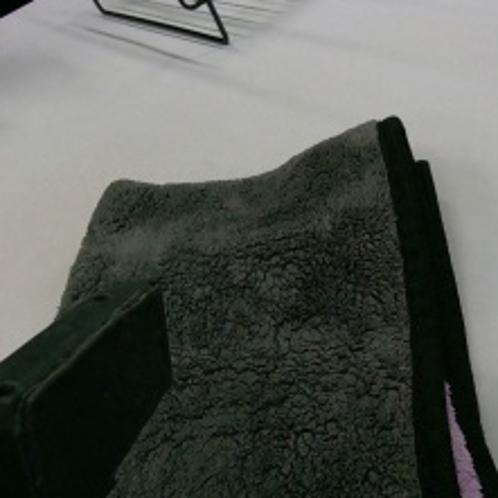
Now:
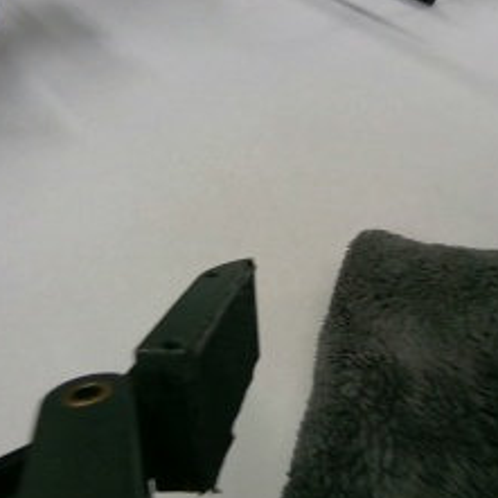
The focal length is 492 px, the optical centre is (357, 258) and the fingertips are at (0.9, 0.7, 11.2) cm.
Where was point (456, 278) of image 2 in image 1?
[174, 200]
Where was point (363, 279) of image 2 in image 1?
[107, 210]
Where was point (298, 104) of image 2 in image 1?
[120, 128]
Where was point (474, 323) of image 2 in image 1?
[181, 225]
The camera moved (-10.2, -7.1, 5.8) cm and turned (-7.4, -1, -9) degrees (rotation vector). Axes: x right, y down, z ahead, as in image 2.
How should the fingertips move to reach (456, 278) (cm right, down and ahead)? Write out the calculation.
Same point in image 1: (174, 200)
Lens distortion: small
Without the rotation = (174, 200) rotated by (7.4, 1, 9) degrees = (195, 107)
Disparity in x = 195 − 456 = -261 px
Pixels from centre = 195 − 357 = -162 px
Depth = (focal length × move right − pixels from centre × move ahead) ÷ disparity = (492 × (-10.2) − (-162) × 5.8) ÷ (-261) = (-5018.4 − (-939.6)) ÷ (-261) = -4078.8 ÷ (-261) = 15.6 cm
Right of the camera = (x − centre x) × depth ÷ focal length = (456 − 357) × 15.6 ÷ 492 = 3.1 cm
Down from the camera = (y − centre y) × depth ÷ focal length = (278 − 258) × 15.6 ÷ 492 = 0.6 cm
Offset = (right, down, depth) − fingertips = (3.1, 0.6, 15.6) − (0.9, 0.7, 11.2) = (2.2, -0.1, 4.4) cm
Would the fingertips close on that exact spot? no
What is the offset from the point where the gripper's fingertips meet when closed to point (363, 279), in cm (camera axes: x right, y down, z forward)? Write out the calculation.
Same point in image 1: (107, 210)
Lens distortion: small
Without the rotation = (107, 210) rotated by (7.4, 1, 9) degrees = (127, 107)
Disparity in x = 127 − 363 = -236 px
Pixels from centre = 127 − 357 = -230 px
Depth = (focal length × move right − pixels from centre × move ahead) ÷ disparity = (492 × (-10.2) − (-230) × 5.8) ÷ (-236) = (-5018.4 − (-1334)) ÷ (-236) = -3684.4 ÷ (-236) = 15.6 cm
Right of the camera = (x − centre x) × depth ÷ focal length = (363 − 357) × 15.6 ÷ 492 = 0.2 cm
Down from the camera = (y − centre y) × depth ÷ focal length = (279 − 258) × 15.6 ÷ 492 = 0.7 cm
Offset = (right, down, depth) − fingertips = (0.2, 0.7, 15.6) − (0.9, 0.7, 11.2) = (-0.7, 0.0, 4.4) cm
Would the fingertips close on that exact spot? no
